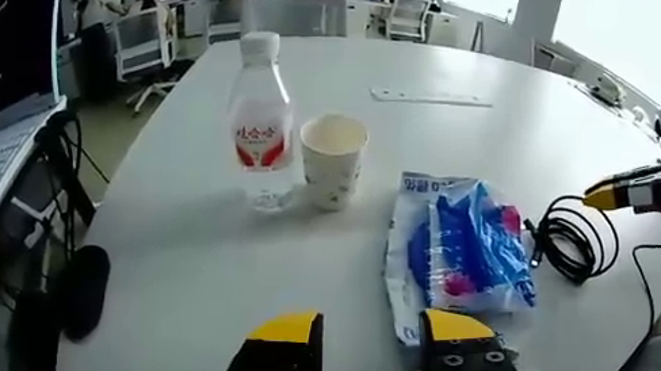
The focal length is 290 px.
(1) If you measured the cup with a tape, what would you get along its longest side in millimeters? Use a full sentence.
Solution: The estimated length of the cup is 100 mm.
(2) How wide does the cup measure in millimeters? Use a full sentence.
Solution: The cup is roughly 51 mm across.
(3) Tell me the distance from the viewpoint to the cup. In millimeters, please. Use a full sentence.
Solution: From the viewpoint of this photo, the cup is 300 mm away.
